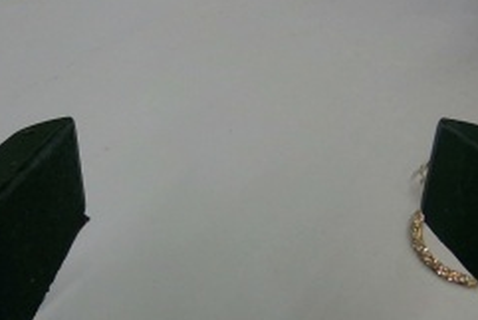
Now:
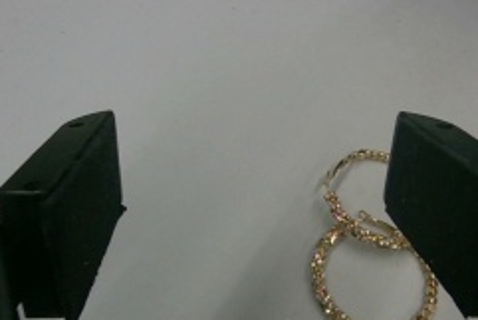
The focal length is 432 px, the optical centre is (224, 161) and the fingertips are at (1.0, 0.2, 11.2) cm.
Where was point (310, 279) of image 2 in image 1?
[410, 235]
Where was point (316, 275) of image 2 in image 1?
[415, 232]
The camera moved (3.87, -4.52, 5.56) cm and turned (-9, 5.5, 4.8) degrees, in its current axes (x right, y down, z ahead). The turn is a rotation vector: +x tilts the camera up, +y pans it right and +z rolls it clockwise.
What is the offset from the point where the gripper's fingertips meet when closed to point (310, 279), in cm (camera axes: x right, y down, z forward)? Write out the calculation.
Same point in image 1: (410, 235)
Lens distortion: small
With the camera's turn undone = (410, 235) rotated by (9, -5.5, -4.8) degrees = (363, 152)
Shift in y = 152 − 279 = -127 px
Pixels from centre = 152 − 161 = -9 px
Depth = (focal length × move down − pixels from centre × move ahead) ÷ shift = (432 × (-4.52) − (-9) × 5.56) ÷ (-127) = (-1952.64 − (-50.04)) ÷ (-127) = -1902.6 ÷ (-127) = 15.0 cm
Right of the camera = (x − centre x) × depth ÷ focal length = (310 − 224) × 15.0 ÷ 432 = 3.0 cm
Down from the camera = (y − centre y) × depth ÷ focal length = (279 − 161) × 15.0 ÷ 432 = 4.1 cm
From the fingertips = (right, down, depth) − fingertips = (3.0, 4.1, 15.0) − (1.0, 0.2, 11.2) = (2.0, 3.9, 3.8) cm
If I closed now, would that point be between the fingertips? no
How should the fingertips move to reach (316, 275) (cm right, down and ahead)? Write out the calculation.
Same point in image 1: (415, 232)
Lens distortion: small
With the camera's turn undone = (415, 232) rotated by (9, -5.5, -4.8) degrees = (368, 148)
Shift in y = 148 − 275 = -127 px
Pixels from centre = 148 − 161 = -13 px
Depth = (focal length × move down − pixels from centre × move ahead) ÷ shift = (432 × (-4.52) − (-13) × 5.56) ÷ (-127) = (-1952.64 − (-72.28)) ÷ (-127) = -1880.36 ÷ (-127) = 14.8 cm
Right of the camera = (x − centre x) × depth ÷ focal length = (316 − 224) × 14.8 ÷ 432 = 3.2 cm
Down from the camera = (y − centre y) × depth ÷ focal length = (275 − 161) × 14.8 ÷ 432 = 3.9 cm
From the fingertips = (right, down, depth) − fingertips = (3.2, 3.9, 14.8) − (1.0, 0.2, 11.2) = (2.2, 3.7, 3.6) cm
If I closed now, would that point be between the fingertips? no
